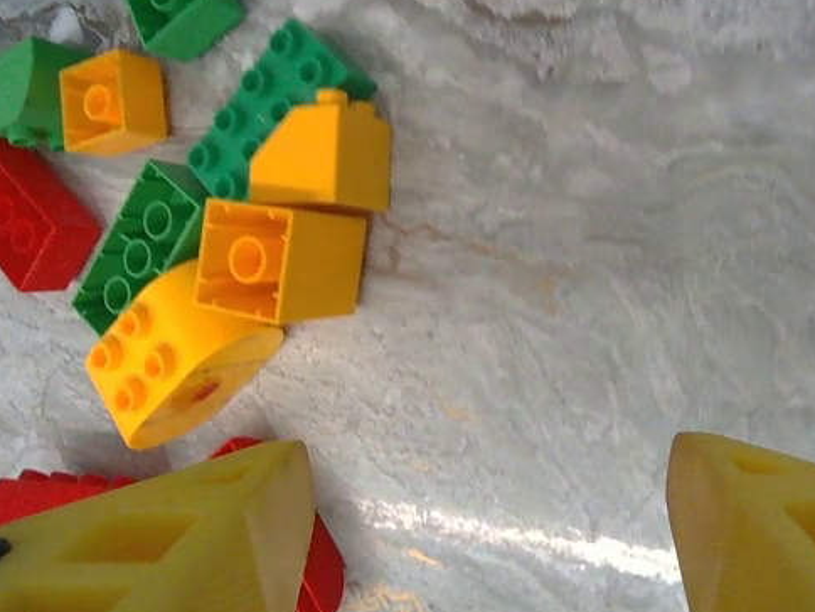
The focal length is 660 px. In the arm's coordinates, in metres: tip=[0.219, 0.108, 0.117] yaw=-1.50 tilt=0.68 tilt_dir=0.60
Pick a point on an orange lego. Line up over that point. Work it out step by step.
Orange lego: pixel (113, 91)
Going straight down, the gripper lands at: (624, 386)
Gap right in the image: about -0.179 m
Gap up in the image: about 0.105 m
Image right, in the arm's axes = (cos(yaw), sin(yaw)) = (cos(-1.50), sin(-1.50)) = (0.071, -0.997)
Image up, in the arm's axes = (-sin(yaw), cos(yaw)) = (0.997, 0.071)
Move = gap right * image right + gap up * image up = -0.179 * (0.071, -0.997) + 0.105 * (0.997, 0.071) = (0.092, 0.186) m
Target = tip + move = (0.219, 0.108) + (0.092, 0.186) = (0.311, 0.294) m
Length of the move = sqrt(0.092^2 + 0.186^2) = 0.208 m
Lined up to begin with (within 0.02 m)? 0.208 >= 0.02, so no
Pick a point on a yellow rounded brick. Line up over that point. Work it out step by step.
Yellow rounded brick: pixel (172, 361)
Going straight down, the gripper lands at: (624, 386)
Gap right in the image: about -0.127 m
Gap up in the image: about 0.009 m
Image right, in the arm's axes = (cos(yaw), sin(yaw)) = (cos(-1.50), sin(-1.50)) = (0.071, -0.997)
Image up, in the arm's axes = (-sin(yaw), cos(yaw)) = (0.997, 0.071)
Move = gap right * image right + gap up * image up = -0.127 * (0.071, -0.997) + 0.009 * (0.997, 0.071) = (0.000, 0.127) m
Target = tip + move = (0.219, 0.108) + (0.000, 0.127) = (0.219, 0.235) m
Length of the move = sqrt(0.000^2 + 0.127^2) = 0.127 m
Lined up to begin with (within 0.02 m)? 0.127 >= 0.02, so no
